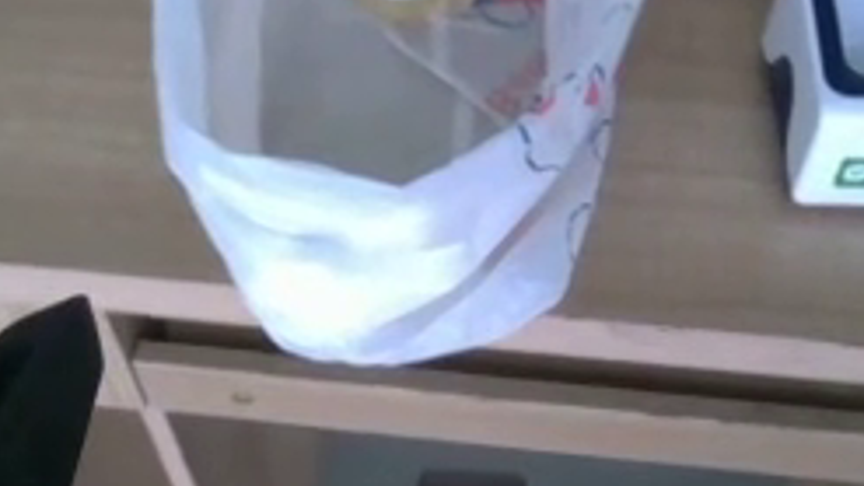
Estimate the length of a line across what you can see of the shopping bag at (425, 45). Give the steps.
Actual size ≈ 18.5 cm
Edges: (155, 45), (624, 45)
Apparent size = 624 - 155 = 469 px
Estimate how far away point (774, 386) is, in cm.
58.6
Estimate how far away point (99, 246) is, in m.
0.51
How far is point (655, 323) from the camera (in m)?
0.49
